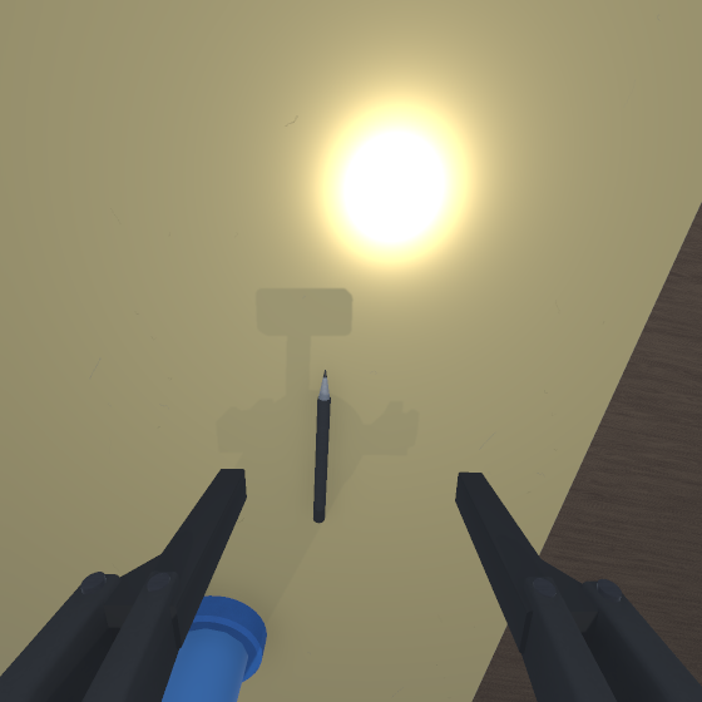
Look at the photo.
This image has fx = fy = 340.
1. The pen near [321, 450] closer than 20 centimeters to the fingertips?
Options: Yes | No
Yes
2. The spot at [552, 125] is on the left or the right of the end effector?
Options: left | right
right
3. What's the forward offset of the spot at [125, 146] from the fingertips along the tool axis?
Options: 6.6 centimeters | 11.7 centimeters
11.7 centimeters
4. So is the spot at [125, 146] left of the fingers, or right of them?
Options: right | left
left
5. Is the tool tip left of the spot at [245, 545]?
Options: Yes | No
No
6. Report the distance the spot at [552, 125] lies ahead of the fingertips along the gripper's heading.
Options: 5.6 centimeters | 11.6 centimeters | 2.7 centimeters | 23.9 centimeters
11.6 centimeters
